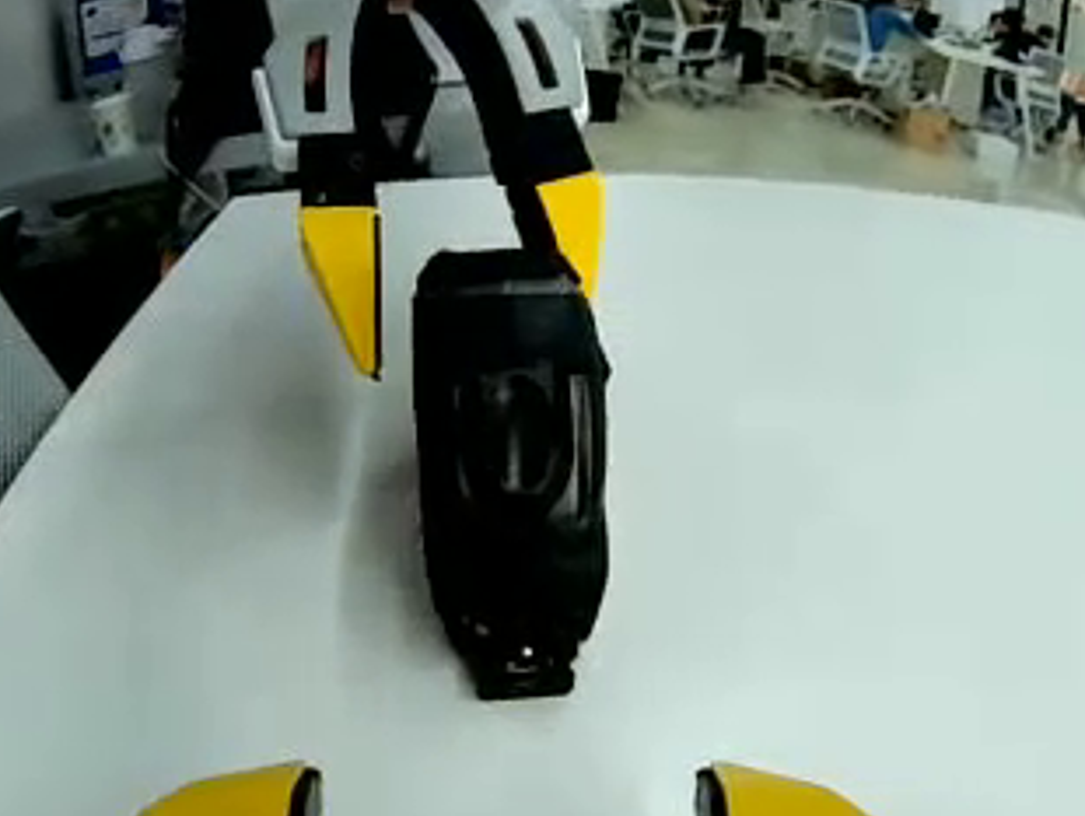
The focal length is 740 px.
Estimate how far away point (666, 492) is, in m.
0.24
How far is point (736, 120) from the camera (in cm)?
387.2
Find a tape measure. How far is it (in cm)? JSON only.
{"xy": [509, 443], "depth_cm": 17.0}
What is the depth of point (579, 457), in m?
0.18
